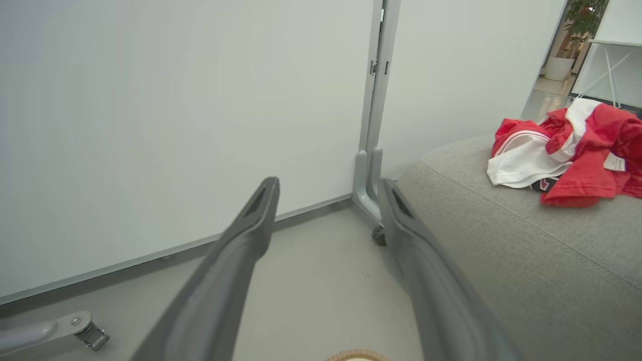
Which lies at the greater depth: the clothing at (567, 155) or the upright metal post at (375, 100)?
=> the upright metal post
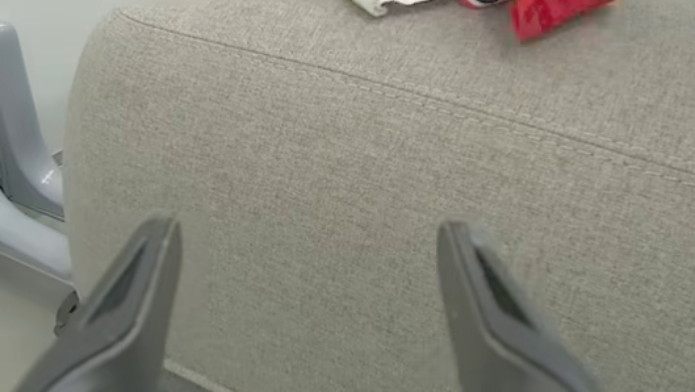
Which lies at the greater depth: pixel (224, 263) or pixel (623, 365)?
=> pixel (224, 263)
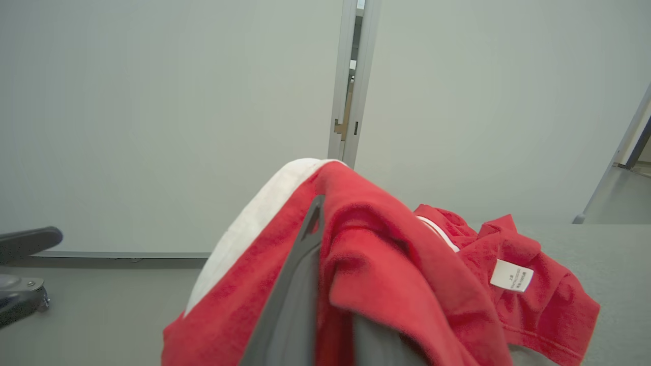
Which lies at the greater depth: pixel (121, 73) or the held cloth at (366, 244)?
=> pixel (121, 73)
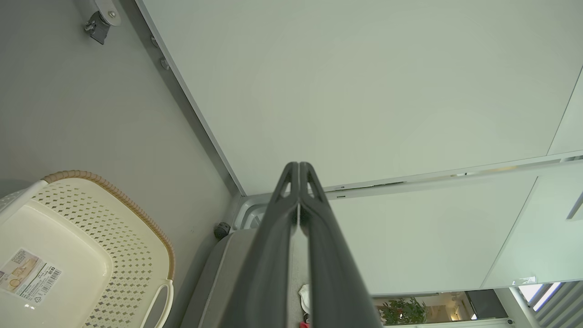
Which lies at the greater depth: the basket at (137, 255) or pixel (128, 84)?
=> pixel (128, 84)
